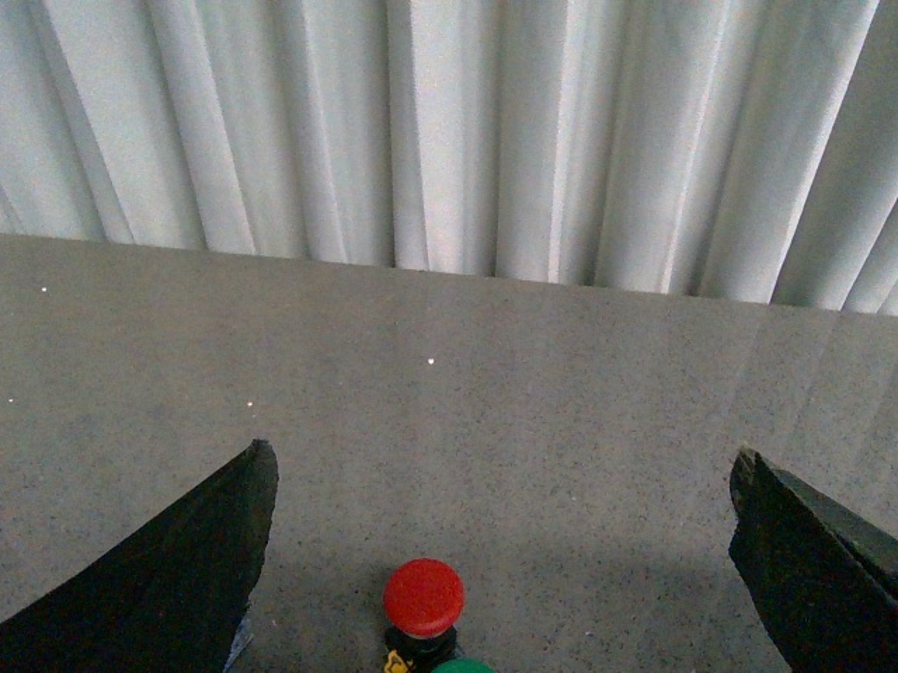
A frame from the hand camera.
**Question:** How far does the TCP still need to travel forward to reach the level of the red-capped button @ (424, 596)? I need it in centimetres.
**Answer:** Something like 9.0 cm.

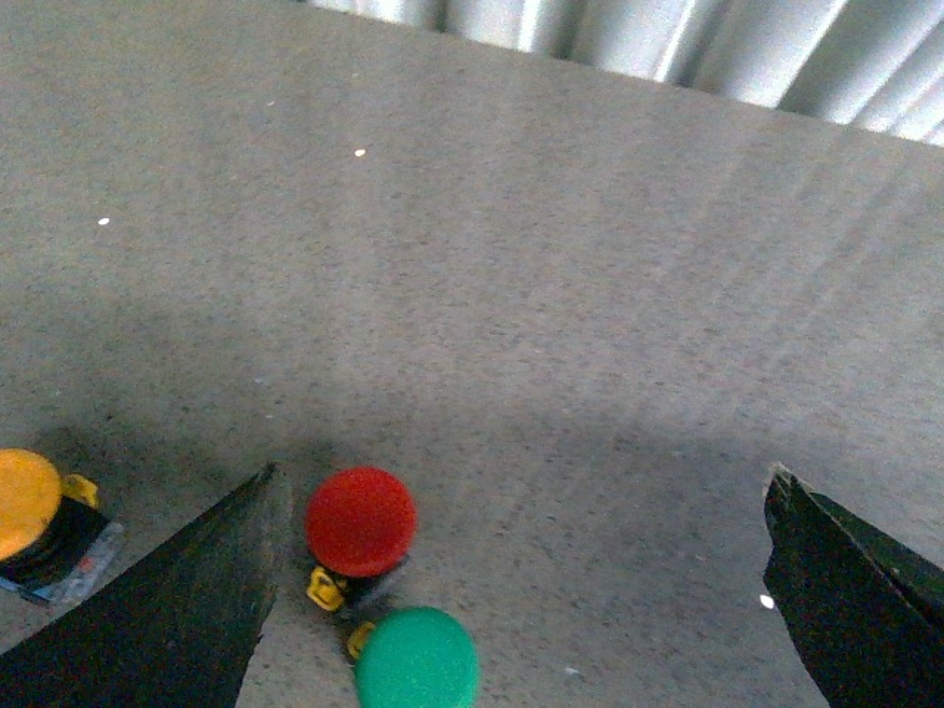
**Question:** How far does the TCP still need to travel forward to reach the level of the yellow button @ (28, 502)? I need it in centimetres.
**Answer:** Something like 5.9 cm.

